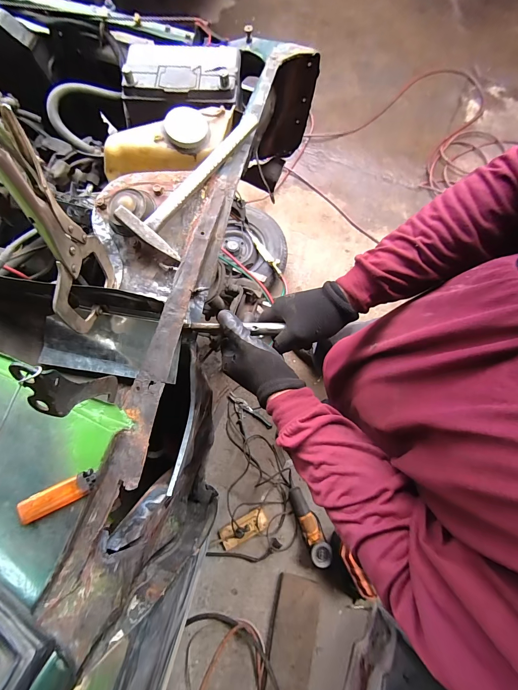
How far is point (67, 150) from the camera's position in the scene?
2.472 ft

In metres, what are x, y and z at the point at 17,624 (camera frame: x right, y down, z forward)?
(-0.221, 0.256, 0.268)

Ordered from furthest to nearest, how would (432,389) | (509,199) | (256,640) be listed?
(256,640) → (509,199) → (432,389)

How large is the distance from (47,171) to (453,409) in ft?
3.162

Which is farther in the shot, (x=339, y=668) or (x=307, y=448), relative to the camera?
(x=339, y=668)

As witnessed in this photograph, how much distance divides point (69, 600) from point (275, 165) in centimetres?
116.4

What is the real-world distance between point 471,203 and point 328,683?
159.5cm

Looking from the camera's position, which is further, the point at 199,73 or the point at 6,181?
the point at 199,73

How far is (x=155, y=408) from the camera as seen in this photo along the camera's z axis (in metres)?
0.378

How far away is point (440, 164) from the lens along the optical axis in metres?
1.975

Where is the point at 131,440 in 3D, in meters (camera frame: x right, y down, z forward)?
(-0.159, 0.119, 0.367)

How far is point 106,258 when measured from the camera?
445mm

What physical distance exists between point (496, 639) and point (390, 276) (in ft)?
1.076

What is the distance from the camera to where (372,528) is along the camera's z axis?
0.306 metres

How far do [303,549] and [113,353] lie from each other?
1.205m

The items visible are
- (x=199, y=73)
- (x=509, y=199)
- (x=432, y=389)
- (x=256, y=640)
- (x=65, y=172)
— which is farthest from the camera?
(x=256, y=640)

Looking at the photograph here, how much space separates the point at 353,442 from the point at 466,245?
0.263 metres

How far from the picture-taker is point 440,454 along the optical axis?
0.852ft

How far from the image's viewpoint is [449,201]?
0.354 metres

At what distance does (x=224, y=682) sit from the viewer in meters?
1.127

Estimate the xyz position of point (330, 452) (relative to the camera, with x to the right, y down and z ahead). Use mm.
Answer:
(83, 126, 354)

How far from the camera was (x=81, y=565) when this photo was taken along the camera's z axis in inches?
12.64

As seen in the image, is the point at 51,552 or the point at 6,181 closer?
the point at 6,181
